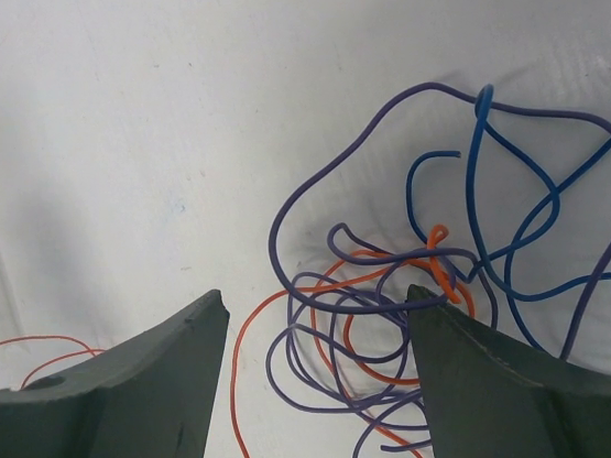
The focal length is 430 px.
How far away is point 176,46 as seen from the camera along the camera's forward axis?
19.7cm

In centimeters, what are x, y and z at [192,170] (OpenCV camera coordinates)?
(-5.6, -2.9, 21.5)

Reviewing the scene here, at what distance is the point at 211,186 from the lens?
21.0 centimetres

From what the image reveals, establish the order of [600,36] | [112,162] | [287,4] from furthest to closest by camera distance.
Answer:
[112,162] → [287,4] → [600,36]

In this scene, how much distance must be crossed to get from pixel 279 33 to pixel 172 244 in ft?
0.438

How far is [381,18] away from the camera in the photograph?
136mm

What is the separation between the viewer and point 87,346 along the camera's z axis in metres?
0.371

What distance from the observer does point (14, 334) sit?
1.534 feet

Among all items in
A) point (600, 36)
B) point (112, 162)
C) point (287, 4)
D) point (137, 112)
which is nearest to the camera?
point (600, 36)

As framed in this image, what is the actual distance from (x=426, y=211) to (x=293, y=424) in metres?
0.144

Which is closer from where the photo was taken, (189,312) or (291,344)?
(189,312)

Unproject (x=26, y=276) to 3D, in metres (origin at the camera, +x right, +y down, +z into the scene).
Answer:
(-0.262, 0.045, 0.409)

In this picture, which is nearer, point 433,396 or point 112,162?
point 433,396

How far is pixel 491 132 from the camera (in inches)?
4.91

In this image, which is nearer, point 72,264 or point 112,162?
point 112,162

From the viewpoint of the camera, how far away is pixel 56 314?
39.1cm

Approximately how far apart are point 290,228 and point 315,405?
9.2 cm

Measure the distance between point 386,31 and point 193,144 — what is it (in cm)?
11.0

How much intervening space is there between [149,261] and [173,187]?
0.061m

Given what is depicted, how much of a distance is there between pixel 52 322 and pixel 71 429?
1.343 feet

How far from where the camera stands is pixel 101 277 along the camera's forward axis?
31.2 centimetres

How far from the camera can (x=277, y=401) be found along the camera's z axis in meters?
0.227

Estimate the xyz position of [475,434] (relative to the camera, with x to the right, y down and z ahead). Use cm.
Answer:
(3.5, 4.2, 8.5)
